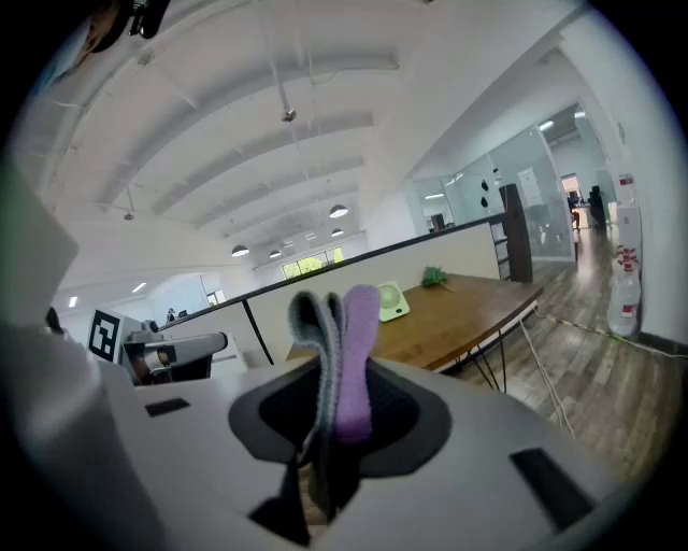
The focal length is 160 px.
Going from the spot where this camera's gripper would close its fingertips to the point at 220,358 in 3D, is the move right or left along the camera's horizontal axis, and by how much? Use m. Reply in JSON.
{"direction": "left", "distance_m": 0.714}

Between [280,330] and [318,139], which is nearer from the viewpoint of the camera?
[280,330]

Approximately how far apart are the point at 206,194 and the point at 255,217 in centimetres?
182.6

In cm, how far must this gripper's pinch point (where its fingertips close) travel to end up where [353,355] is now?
2.1

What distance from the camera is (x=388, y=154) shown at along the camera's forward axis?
9.601 ft

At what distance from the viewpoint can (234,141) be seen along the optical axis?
2248 mm

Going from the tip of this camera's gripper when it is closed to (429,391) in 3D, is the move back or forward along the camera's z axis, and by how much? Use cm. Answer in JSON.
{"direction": "back", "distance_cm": 4.9}

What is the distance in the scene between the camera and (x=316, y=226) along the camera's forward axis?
645.1 cm

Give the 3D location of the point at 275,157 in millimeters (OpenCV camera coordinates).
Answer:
(-1591, -2696, 3031)

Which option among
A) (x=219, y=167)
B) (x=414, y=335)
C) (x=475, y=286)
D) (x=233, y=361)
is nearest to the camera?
(x=414, y=335)

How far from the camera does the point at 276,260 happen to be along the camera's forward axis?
6206mm

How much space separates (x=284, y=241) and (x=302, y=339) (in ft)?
22.43

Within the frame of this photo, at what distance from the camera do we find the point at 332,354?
8.3cm

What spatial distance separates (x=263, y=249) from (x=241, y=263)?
1.05m

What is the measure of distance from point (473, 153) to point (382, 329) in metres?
4.51

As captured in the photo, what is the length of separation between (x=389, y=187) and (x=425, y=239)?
328.9 centimetres

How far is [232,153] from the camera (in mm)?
2484

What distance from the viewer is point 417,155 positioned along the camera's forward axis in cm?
217.7

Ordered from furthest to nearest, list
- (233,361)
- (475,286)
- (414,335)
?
(233,361), (475,286), (414,335)

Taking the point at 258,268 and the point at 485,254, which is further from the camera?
the point at 258,268

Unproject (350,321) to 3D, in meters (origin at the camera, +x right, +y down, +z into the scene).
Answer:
(0.003, 0.029, 0.101)

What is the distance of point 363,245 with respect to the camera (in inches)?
262.54

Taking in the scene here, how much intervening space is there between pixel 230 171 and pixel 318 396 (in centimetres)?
446.2

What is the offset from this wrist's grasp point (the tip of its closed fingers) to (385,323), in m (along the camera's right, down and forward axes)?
(0.169, 0.139, 0.531)

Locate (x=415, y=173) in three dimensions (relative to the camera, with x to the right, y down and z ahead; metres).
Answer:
(1.393, -2.050, 2.780)

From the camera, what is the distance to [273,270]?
6151mm

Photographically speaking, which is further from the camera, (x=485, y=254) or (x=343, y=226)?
(x=343, y=226)
